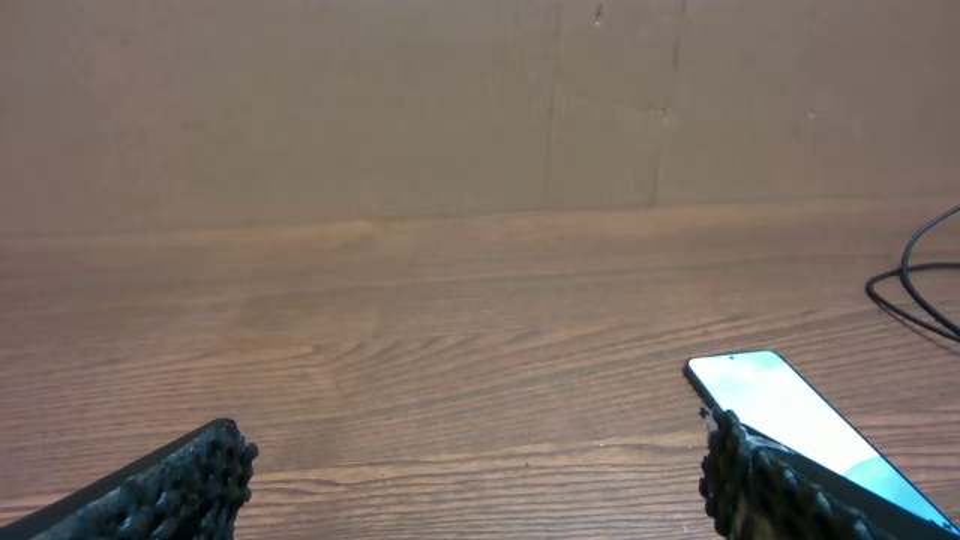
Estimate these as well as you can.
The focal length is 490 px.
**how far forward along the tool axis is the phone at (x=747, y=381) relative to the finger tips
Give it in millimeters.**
approx. 204 millimeters

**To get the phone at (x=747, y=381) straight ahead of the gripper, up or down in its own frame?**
down

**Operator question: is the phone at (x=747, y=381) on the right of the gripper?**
yes

